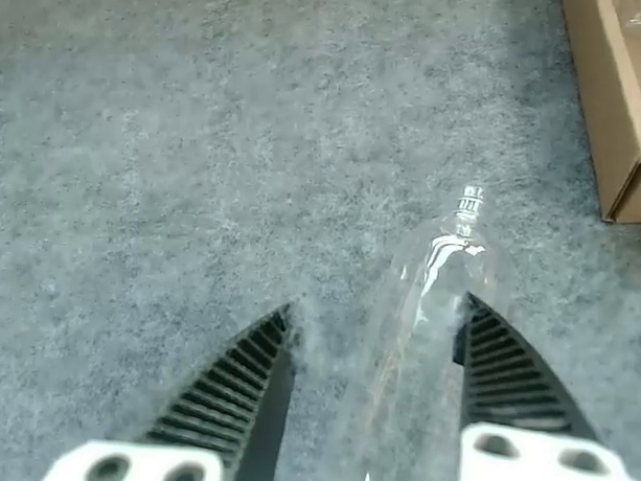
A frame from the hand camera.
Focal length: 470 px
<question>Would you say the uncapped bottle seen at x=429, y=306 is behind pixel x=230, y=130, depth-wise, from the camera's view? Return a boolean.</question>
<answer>false</answer>
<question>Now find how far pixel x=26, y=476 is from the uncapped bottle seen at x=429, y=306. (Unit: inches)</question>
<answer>around 6.6 in</answer>
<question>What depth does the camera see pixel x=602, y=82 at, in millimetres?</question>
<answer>around 181 mm</answer>
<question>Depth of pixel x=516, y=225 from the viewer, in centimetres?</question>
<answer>around 19.0 cm</answer>
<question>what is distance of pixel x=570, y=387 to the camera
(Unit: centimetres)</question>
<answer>around 15.8 cm</answer>
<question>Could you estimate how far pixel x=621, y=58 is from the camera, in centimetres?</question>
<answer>around 16.8 cm</answer>
